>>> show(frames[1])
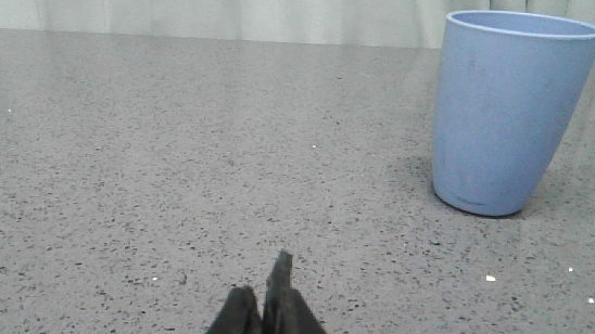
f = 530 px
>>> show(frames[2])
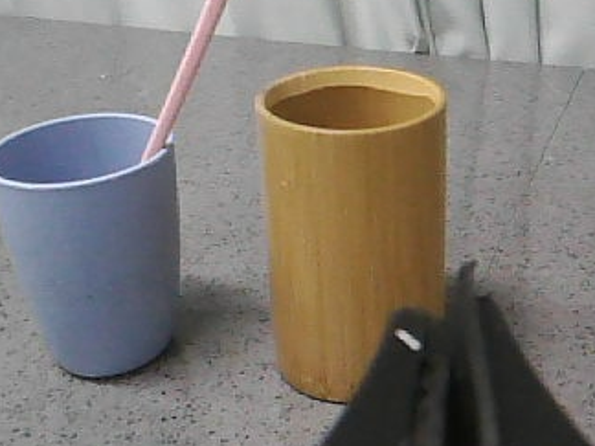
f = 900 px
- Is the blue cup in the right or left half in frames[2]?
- left
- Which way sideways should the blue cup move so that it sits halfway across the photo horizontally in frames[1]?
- left
